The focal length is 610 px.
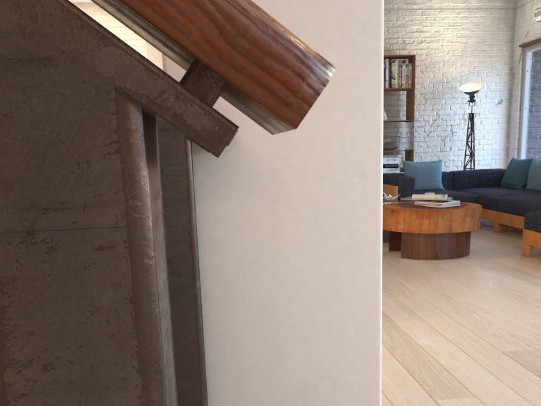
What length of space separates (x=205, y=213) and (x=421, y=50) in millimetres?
8259

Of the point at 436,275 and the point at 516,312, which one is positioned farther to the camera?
the point at 436,275

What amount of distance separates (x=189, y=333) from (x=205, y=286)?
13 centimetres

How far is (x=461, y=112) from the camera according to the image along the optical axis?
906cm

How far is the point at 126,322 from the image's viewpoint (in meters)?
0.29

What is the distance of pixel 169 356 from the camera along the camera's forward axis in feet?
1.15

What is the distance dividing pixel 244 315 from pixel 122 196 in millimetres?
1050

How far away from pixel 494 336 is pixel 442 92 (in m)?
6.44

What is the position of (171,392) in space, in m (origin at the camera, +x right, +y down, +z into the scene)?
(-0.06, 0.11, 0.35)

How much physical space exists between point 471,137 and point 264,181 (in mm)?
8086

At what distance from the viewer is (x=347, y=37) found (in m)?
1.29

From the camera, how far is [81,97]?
0.28 meters

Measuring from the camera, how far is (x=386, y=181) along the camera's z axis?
7685 millimetres

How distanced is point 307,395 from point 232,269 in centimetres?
34

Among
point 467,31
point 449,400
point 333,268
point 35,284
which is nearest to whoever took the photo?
point 35,284

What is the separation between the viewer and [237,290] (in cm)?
130

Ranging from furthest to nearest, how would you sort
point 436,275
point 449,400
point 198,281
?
point 436,275, point 449,400, point 198,281

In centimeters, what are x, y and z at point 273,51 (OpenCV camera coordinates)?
(0, -7, 28)

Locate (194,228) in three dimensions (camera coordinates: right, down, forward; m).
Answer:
(-0.15, 0.05, 1.19)

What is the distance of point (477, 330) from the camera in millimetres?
3240

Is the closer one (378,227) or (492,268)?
(378,227)

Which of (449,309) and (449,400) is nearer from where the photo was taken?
(449,400)

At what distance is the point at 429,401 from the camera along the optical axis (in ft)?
7.63
